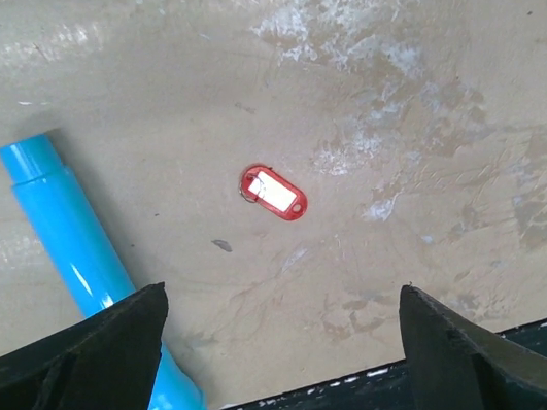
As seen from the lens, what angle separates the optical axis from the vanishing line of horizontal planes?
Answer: about 68°
